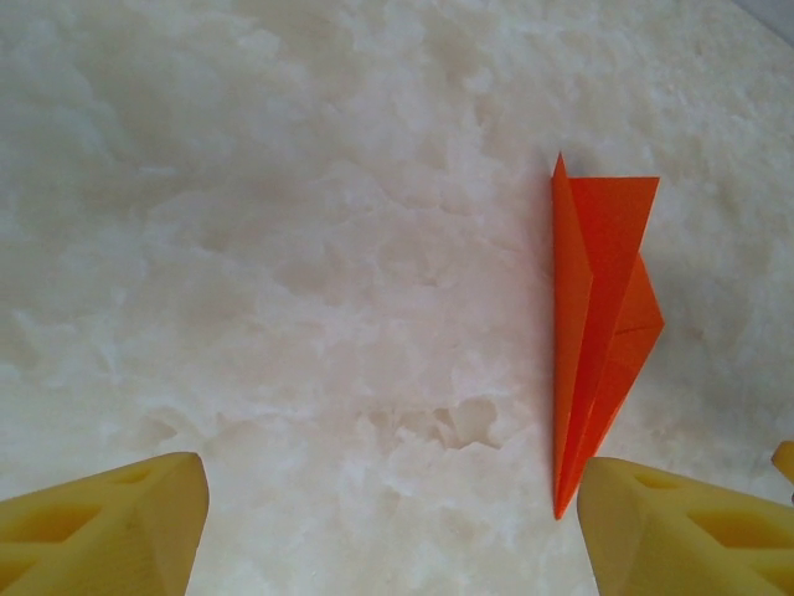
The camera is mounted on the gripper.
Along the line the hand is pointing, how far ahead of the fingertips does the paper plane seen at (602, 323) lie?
0.161 m
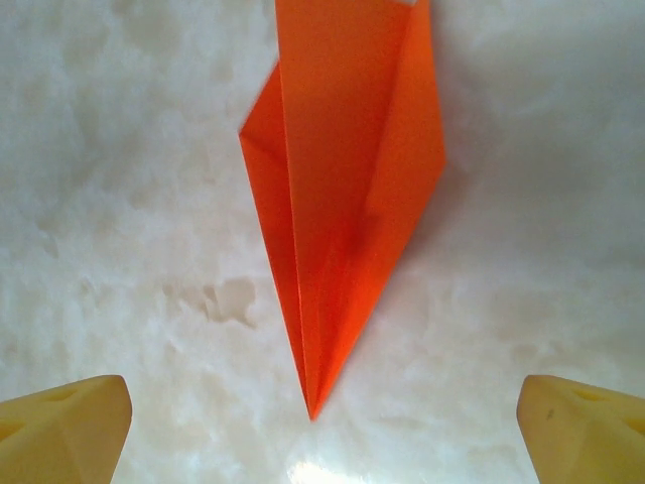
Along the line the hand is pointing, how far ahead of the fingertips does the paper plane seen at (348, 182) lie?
0.103 m
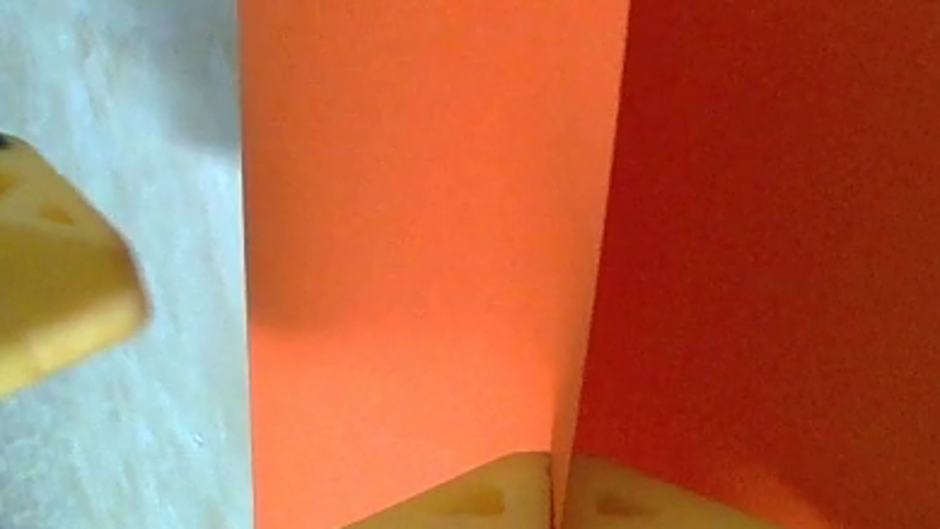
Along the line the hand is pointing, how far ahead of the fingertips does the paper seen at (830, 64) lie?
0.015 m
